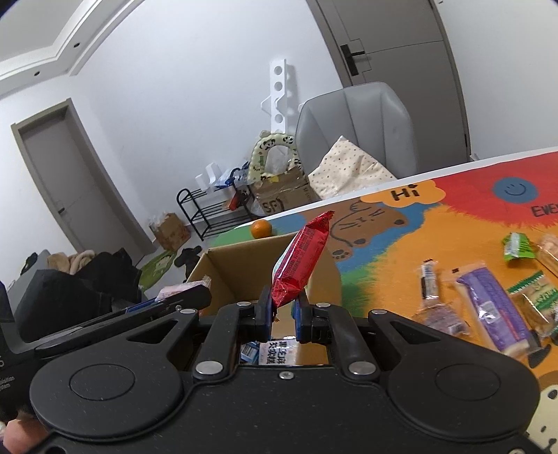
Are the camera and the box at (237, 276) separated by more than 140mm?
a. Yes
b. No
a.
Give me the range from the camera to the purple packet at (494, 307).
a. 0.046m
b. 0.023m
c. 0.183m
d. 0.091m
c.
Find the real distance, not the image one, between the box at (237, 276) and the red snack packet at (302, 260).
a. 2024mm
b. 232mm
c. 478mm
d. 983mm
b.
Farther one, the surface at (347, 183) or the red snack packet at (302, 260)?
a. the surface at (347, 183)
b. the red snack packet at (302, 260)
a.
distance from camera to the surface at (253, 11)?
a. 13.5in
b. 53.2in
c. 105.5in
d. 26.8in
b.
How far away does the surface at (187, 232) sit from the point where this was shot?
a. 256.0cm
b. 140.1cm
a.
